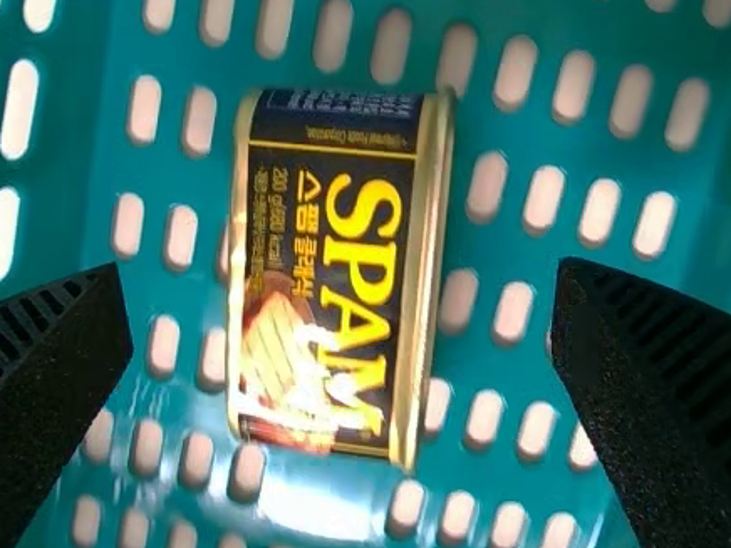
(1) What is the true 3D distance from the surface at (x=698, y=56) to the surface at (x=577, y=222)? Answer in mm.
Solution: 61 millimeters
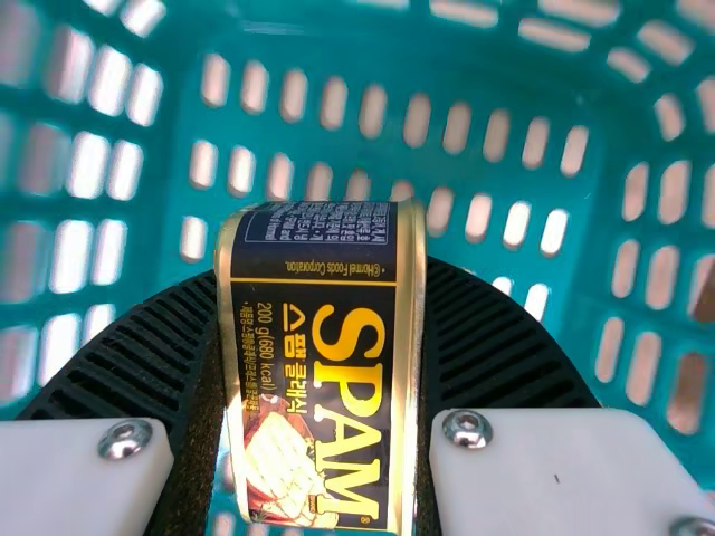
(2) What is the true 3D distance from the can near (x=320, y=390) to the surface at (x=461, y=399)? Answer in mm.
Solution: 39 millimeters
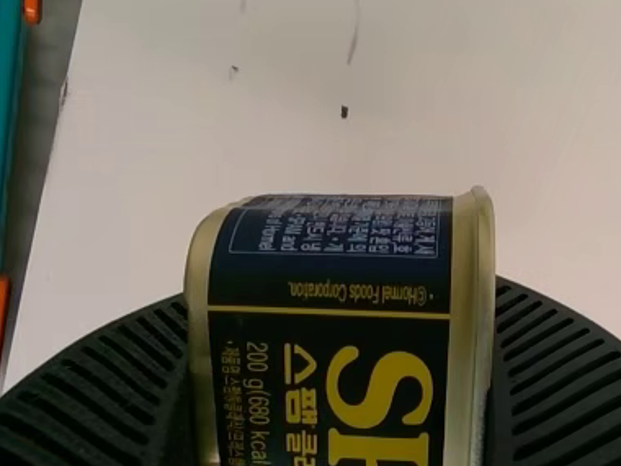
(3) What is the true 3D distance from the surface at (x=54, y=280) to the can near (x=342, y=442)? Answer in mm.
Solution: 237 millimeters
